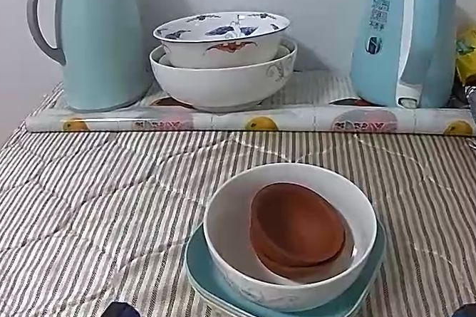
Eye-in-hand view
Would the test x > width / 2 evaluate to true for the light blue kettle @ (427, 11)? Yes.
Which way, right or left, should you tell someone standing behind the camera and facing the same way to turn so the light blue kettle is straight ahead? Right.
